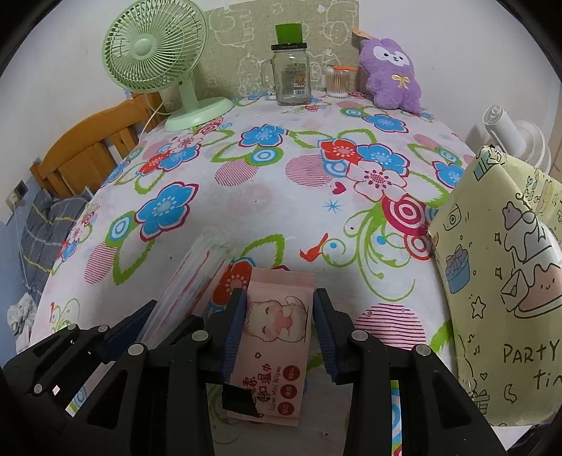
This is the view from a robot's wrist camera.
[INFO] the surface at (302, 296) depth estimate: 121 mm
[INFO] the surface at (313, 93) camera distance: 447 mm
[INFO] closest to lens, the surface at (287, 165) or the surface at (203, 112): the surface at (287, 165)
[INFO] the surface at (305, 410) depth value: 99 mm
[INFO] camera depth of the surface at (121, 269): 178 mm
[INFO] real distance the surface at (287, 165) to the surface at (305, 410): 239 mm
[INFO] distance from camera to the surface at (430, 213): 177 mm
